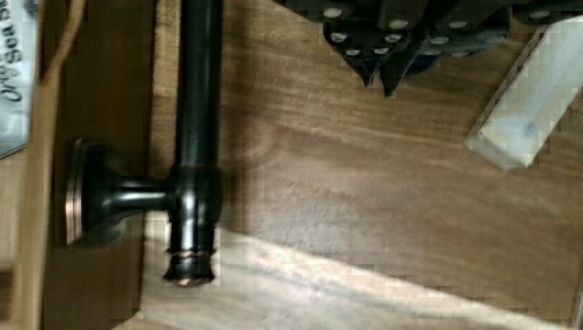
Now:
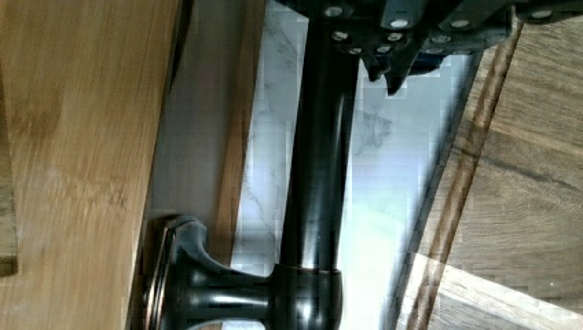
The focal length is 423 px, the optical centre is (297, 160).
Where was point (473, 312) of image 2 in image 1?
hidden
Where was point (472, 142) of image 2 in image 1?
hidden
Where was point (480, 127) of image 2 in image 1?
hidden
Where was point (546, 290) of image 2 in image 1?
hidden
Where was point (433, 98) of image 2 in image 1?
hidden
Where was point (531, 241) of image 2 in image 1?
hidden
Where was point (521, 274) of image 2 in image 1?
hidden
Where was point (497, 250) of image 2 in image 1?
hidden
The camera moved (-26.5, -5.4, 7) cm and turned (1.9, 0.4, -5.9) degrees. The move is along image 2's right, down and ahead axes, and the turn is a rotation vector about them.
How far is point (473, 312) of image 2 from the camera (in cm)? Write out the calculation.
Match in image 1: hidden, so can't triangulate
Depth ≈ 20.6 cm
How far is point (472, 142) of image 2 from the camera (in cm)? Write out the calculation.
Match in image 1: hidden, so can't triangulate
Depth ≈ 22.0 cm
